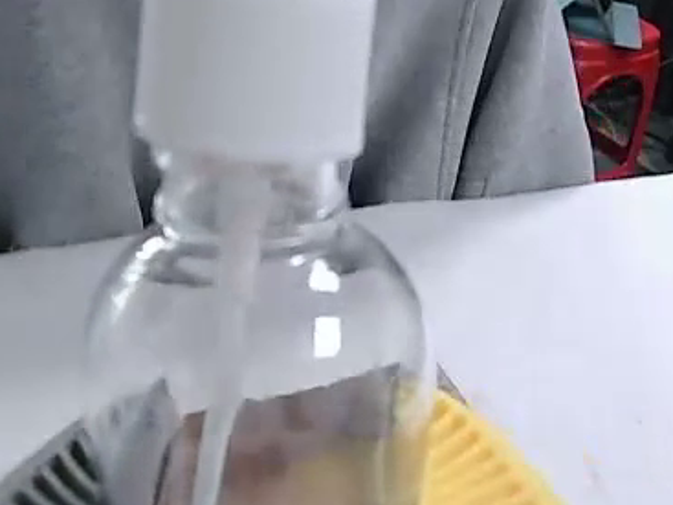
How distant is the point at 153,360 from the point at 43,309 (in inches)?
10.54

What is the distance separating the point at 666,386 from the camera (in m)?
0.39

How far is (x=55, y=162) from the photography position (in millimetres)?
398

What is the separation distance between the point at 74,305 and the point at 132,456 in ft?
0.87

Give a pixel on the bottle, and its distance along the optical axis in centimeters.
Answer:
(261,412), 11.4 centimeters

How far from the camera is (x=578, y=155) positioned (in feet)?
1.68

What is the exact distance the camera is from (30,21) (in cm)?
35.4

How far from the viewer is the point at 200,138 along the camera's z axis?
10.4cm

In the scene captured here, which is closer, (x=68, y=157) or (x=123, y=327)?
(x=123, y=327)

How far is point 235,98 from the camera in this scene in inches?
4.01

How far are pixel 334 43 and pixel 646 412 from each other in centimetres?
31.8

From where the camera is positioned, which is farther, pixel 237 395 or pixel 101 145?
pixel 101 145

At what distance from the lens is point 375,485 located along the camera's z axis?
0.407ft

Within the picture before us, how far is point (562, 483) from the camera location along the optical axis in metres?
0.34

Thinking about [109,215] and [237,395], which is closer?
[237,395]

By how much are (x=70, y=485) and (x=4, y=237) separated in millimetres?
316

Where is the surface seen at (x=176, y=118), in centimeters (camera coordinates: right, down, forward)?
(-2.0, -1.7, 10.5)

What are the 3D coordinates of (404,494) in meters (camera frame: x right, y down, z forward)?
(0.010, 0.037, 0.129)
